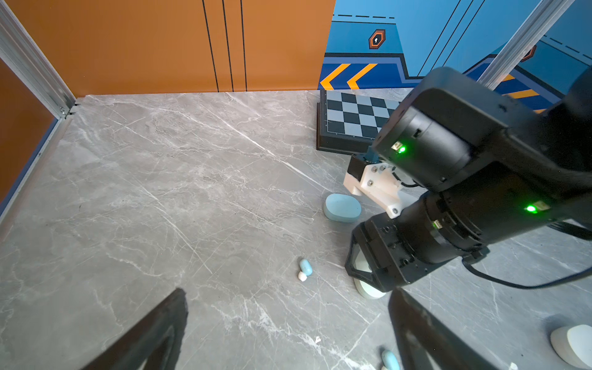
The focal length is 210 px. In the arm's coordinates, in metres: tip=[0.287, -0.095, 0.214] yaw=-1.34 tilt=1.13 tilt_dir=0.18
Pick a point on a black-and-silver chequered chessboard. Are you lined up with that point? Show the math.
Black-and-silver chequered chessboard: at (352, 117)
Where the gripper would land if lowered straight down: (268, 335)
Gap right in the image: about 0.164 m
Gap up in the image: about 0.362 m
Image right, in the arm's axes = (cos(yaw), sin(yaw)) = (cos(-1.34), sin(-1.34)) = (0.229, -0.973)
Image up, in the arm's axes = (-sin(yaw), cos(yaw)) = (0.973, 0.229)
Move = gap right * image right + gap up * image up = 0.164 * (0.229, -0.973) + 0.362 * (0.973, 0.229) = (0.390, -0.077) m
New position = tip + move = (0.287, -0.095) + (0.390, -0.077) = (0.677, -0.172) m
Distance to move = sqrt(0.390^2 + (-0.077)^2) = 0.398 m
Lined up (within 0.02 m)? 0.398 >= 0.02, so no
